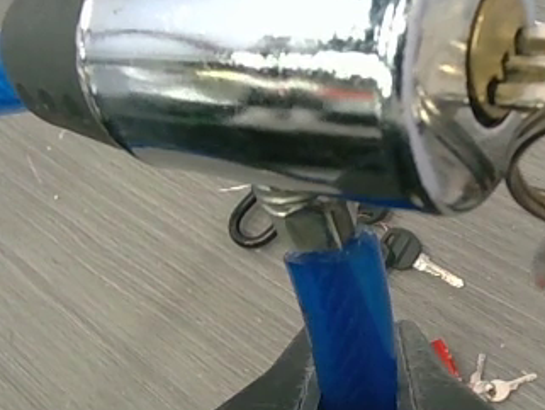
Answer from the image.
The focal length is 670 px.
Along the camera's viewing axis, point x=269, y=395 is 3.8 inches out.
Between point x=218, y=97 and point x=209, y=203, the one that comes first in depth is point x=218, y=97.
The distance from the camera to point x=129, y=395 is 18.2 inches.
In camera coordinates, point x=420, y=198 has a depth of 2.8 inches.
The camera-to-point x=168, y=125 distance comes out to 3.1 inches.
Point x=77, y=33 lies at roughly 3.2 inches from the camera.
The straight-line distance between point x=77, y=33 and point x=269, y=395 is 2.1 inches.
